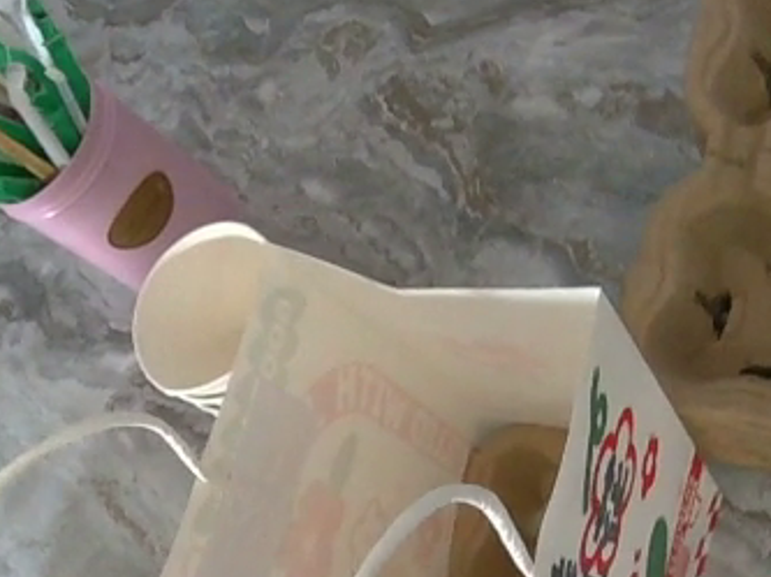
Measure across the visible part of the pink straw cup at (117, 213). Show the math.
Physical size ≈ 9.8 cm
Edges: (83, 258), (172, 143)
Apparent size = √((172 - 83)² + (258 - 143)²) = 145 px
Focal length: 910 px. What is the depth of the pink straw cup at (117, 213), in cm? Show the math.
Distance from the camera = focal length × physical size / apparent size = 910 × 9.8 / 145 = 61.5 cm
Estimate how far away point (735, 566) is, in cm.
42.9
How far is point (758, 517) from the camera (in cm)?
43.0
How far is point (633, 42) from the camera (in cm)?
54.3
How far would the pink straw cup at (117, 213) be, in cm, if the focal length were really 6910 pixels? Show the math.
Distance from the camera = focal length × physical size / apparent size = 6910 × 9.8 / 145 = 467.0 cm
